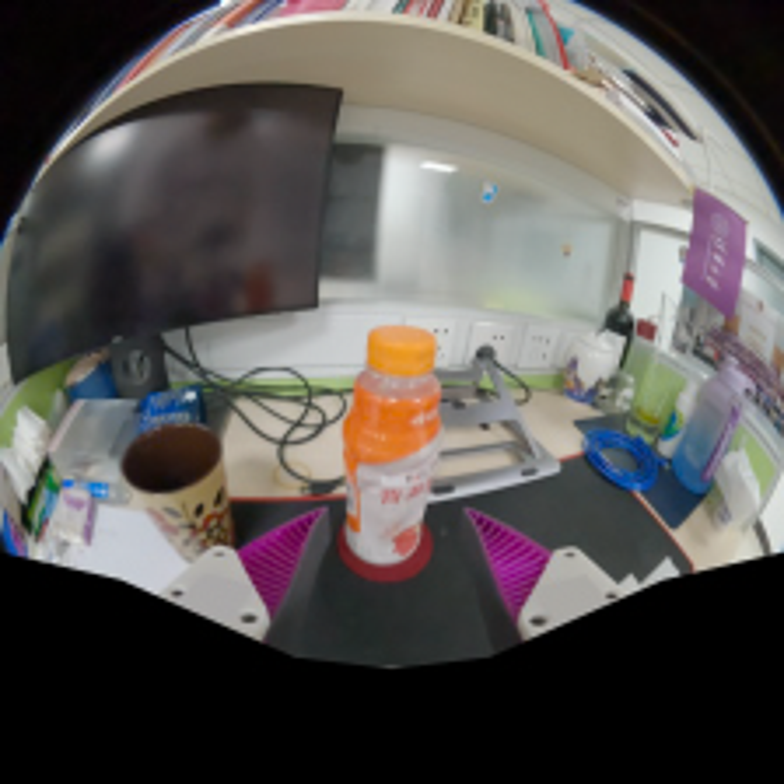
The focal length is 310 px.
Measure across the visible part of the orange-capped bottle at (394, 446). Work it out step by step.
Actual size ~ 5.7 cm
Endpoints: (344, 446), (439, 446)
Size in the image = 439 - 344 = 95 px
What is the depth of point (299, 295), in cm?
36.6
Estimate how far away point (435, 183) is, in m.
0.389
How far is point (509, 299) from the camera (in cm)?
51.1
